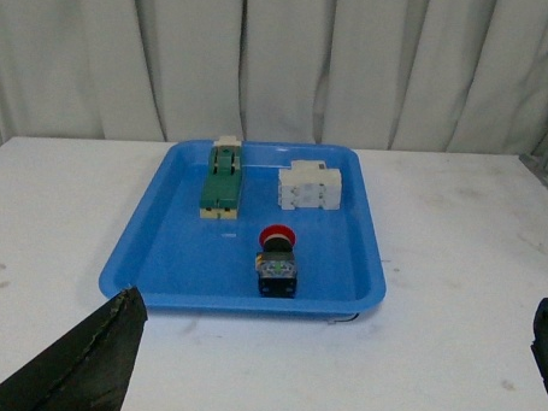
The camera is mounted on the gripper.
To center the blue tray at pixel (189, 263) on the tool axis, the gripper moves 111 millimetres left and 247 millimetres down.
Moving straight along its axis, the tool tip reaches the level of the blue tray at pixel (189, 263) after 323 millimetres.
